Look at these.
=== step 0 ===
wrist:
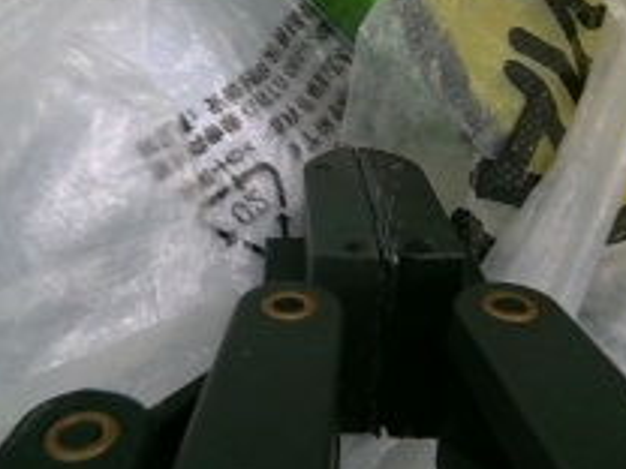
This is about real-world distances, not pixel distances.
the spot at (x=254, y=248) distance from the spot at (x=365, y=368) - 2.4 centimeters.
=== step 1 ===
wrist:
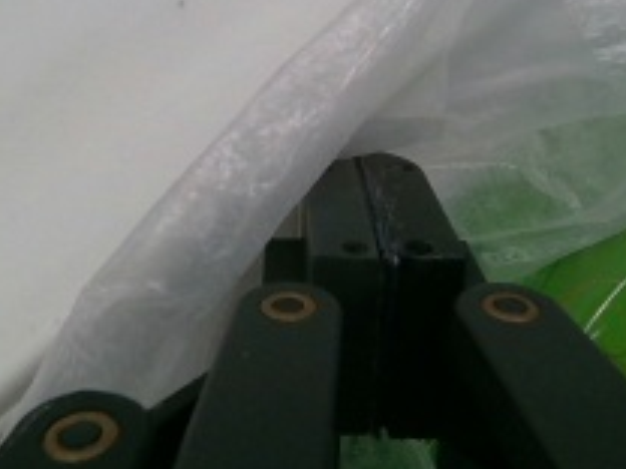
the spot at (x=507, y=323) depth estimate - 6.8 centimeters.
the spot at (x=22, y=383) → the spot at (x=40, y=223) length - 2.4 centimeters.
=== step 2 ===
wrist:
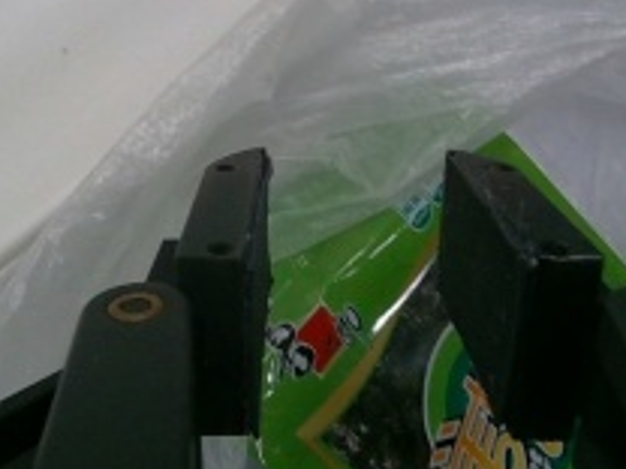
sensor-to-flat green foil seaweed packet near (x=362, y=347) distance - 14.4 centimeters.
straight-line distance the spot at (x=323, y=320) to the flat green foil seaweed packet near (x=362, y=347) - 1.1 centimeters.
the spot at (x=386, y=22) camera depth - 19.0 centimeters.
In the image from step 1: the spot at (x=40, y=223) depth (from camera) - 10.1 centimeters.
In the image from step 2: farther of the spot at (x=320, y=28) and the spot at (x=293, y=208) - The spot at (x=320, y=28).
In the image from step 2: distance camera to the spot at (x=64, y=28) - 15.8 centimeters.
